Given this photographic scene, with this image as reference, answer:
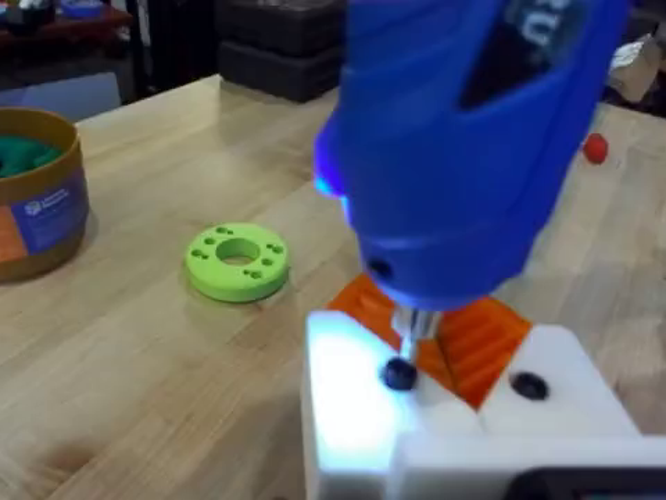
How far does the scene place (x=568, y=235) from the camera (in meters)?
0.543

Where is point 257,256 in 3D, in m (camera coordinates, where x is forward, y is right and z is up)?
(0.438, -0.067, -0.005)

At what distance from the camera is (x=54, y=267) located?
41.0 centimetres

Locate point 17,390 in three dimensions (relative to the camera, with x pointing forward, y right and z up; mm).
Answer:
(314, -207, -93)

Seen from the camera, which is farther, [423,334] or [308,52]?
[308,52]

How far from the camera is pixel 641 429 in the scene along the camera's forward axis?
1.158ft

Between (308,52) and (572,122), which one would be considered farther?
(308,52)

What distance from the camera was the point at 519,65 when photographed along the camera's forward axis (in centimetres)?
10.1

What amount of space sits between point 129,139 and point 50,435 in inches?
16.30

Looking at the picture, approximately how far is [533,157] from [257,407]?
0.266 metres

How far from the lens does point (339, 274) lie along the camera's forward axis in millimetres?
448

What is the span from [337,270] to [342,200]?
0.118 meters

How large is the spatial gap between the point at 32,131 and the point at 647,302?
0.563 meters

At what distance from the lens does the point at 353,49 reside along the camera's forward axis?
11.4cm

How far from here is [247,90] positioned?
2.553 feet

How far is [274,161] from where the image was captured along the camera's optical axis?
0.604 m

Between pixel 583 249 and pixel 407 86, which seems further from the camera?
pixel 583 249
